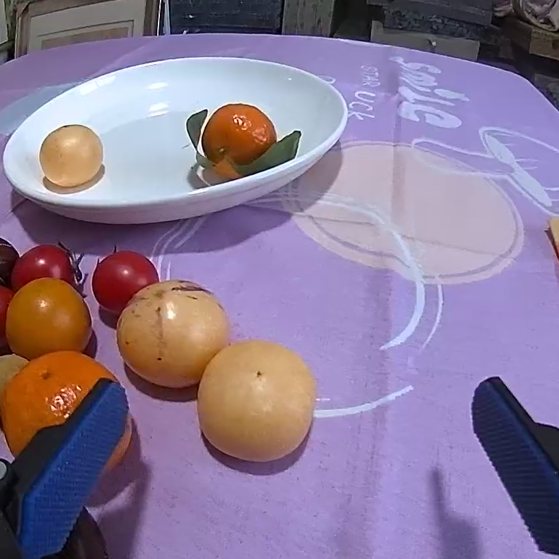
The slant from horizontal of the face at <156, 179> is 1 degree.
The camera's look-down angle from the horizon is 45 degrees.
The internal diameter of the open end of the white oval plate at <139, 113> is 24.8 centimetres.
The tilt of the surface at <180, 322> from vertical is 59 degrees.
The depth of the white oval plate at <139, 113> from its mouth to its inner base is 2.9 centimetres.
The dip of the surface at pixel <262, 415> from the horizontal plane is 35 degrees.
